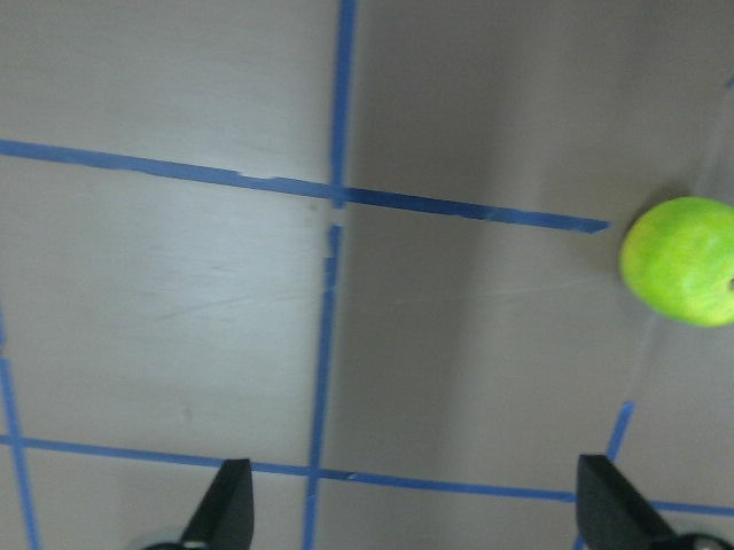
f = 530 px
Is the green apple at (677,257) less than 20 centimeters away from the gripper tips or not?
no

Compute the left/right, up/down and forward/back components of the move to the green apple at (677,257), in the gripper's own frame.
right 17.1 centimeters; up 5.1 centimeters; forward 16.8 centimeters

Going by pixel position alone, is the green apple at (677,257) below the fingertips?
no

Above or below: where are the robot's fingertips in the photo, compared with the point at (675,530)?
above

